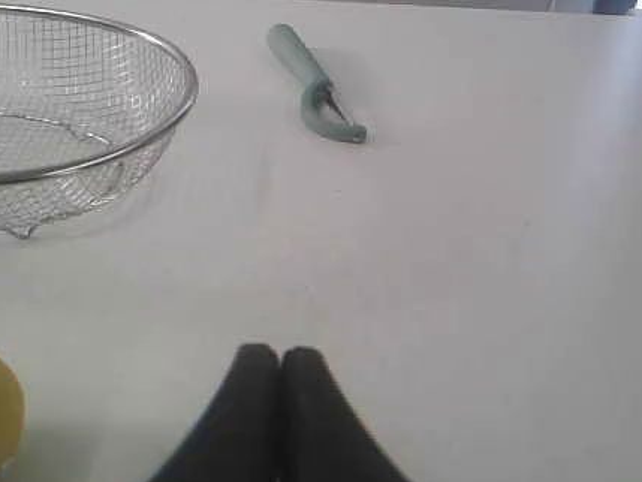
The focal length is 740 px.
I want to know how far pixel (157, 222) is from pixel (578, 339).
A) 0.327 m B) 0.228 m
B
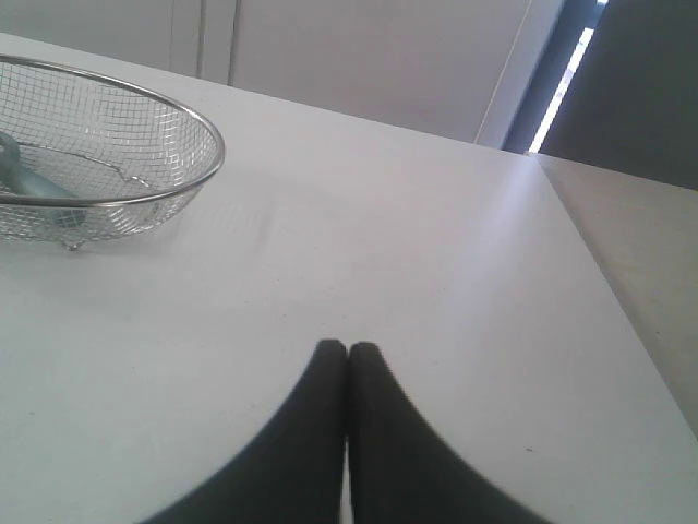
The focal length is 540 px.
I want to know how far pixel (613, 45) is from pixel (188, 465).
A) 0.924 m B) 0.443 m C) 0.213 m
A
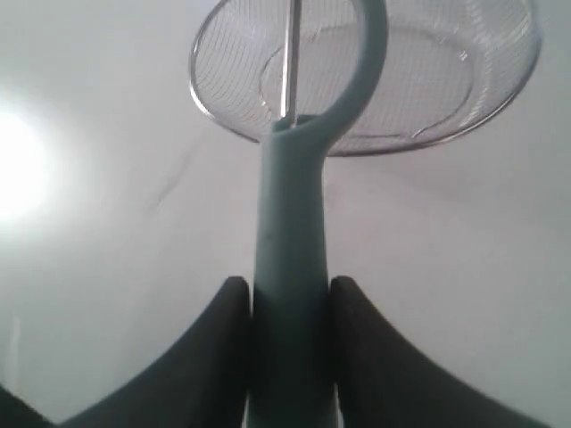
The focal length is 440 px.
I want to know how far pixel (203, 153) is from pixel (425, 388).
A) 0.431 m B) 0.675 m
A
